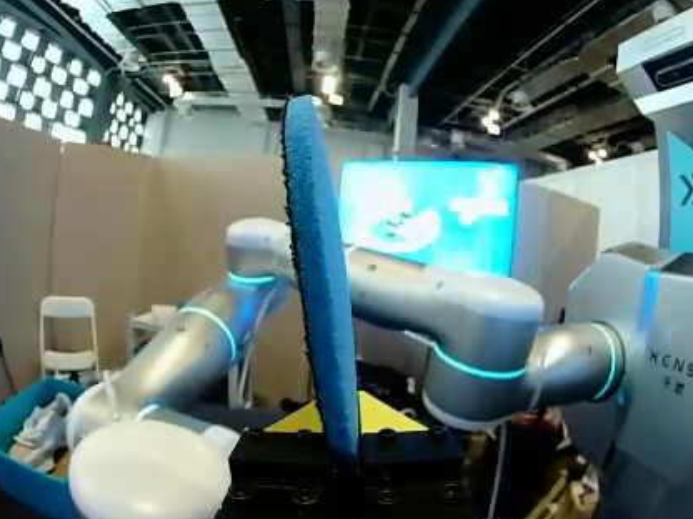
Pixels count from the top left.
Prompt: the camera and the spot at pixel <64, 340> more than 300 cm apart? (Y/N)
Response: N

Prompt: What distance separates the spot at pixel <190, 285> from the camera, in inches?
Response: About 99.3 in from the camera.

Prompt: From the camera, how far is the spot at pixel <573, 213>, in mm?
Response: 2388 mm.

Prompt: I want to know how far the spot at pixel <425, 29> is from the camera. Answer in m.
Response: The camera is 4.547 m from the spot at pixel <425, 29>.

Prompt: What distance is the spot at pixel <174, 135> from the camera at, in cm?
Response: 736.7 cm from the camera.

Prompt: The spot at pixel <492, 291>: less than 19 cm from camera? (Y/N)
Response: N

